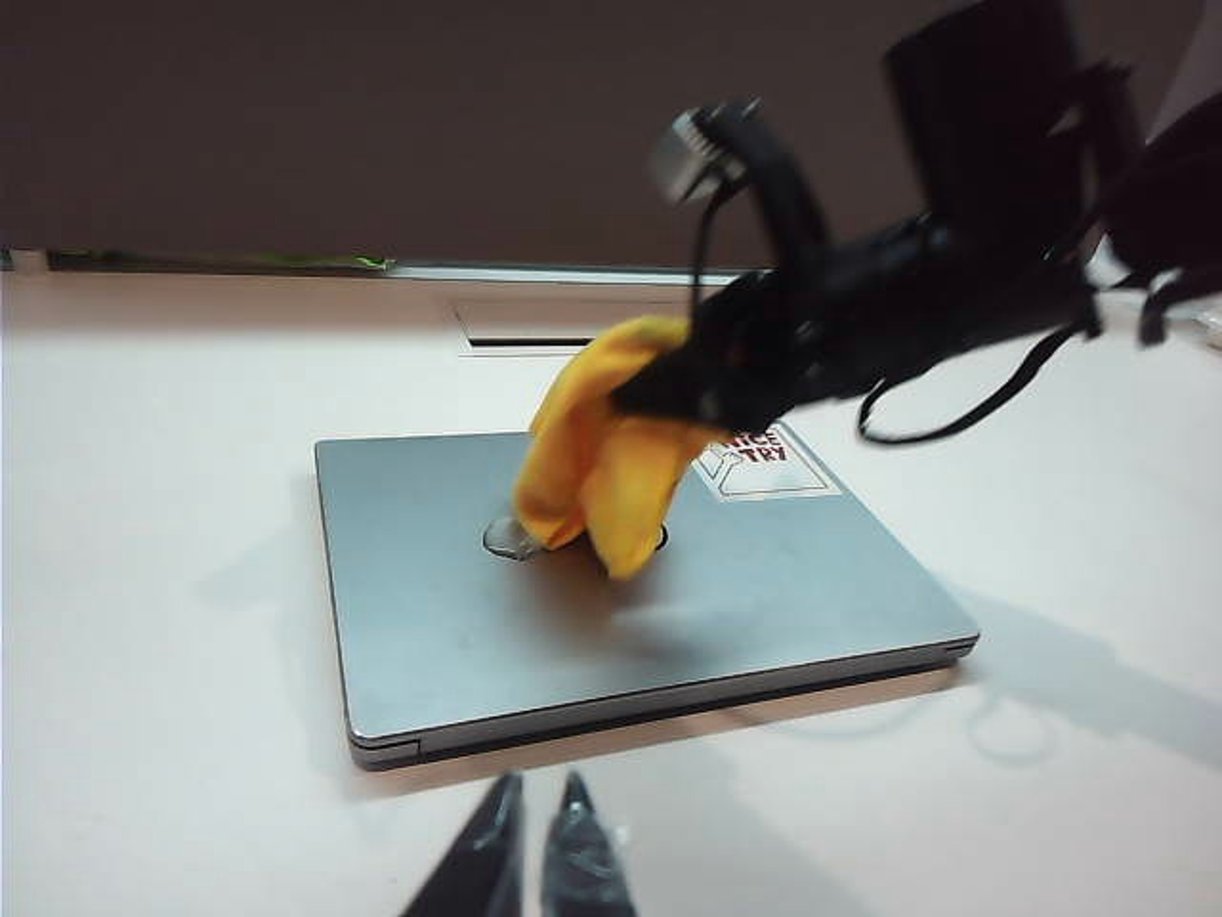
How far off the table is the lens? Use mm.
around 310 mm

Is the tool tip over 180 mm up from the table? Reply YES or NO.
YES

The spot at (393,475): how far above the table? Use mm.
around 20 mm

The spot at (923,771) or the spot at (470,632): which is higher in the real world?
the spot at (470,632)

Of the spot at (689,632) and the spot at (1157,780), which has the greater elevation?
the spot at (689,632)

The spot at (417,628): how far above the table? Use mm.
around 20 mm

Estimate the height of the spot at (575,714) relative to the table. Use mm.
around 15 mm

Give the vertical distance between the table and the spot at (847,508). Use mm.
around 20 mm

